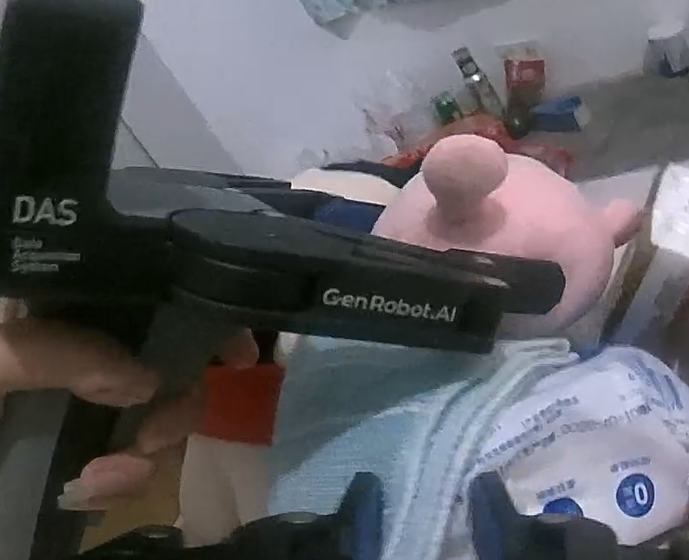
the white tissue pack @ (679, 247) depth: 0.2 m
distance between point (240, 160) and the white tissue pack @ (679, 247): 1.7 m
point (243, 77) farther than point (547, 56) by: 0.3 m
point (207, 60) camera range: 1.8 m
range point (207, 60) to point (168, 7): 0.2 m
